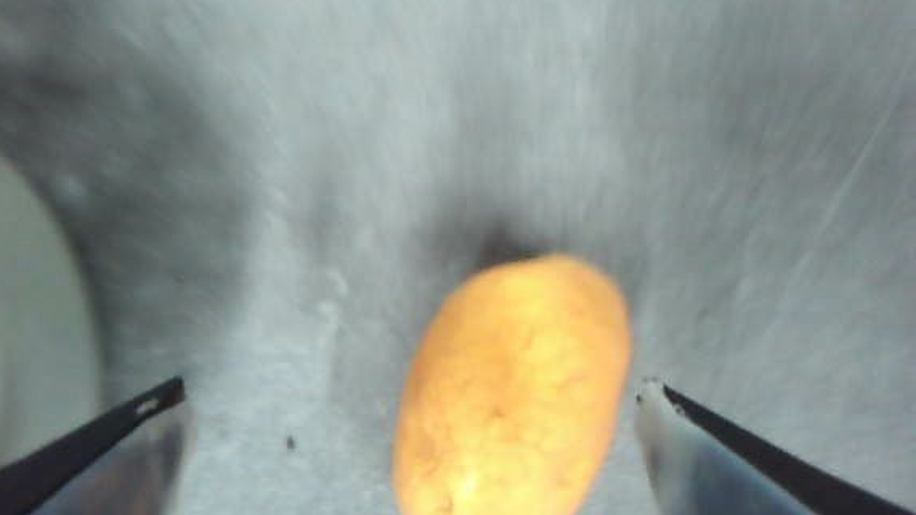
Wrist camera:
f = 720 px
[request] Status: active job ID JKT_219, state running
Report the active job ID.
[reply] JKT_219
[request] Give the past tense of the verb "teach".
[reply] The past tense of "teach" is "taught".
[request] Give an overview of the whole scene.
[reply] A rounded, yellow-orange object that looks like a potato lies on a scuffed grey surface between two gripper fingers. The curved edge of a pale, round item is visible at the left.
[request] Which way and how far, horizontally and vertically, to line the fingers up with the potato at (514, 406)? Round it.
[reply] Needs 3 cm right and 3 cm down to point at the potato at (514, 406).
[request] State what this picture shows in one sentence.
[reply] The picture shows a close view of a potato-like, yellow-orange object on a worn grey surface, with a gripper's two fingers on either side.
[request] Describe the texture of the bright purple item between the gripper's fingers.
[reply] The item between the fingers is yellow-orange rather than purple, and its surface looks slightly lumpy.
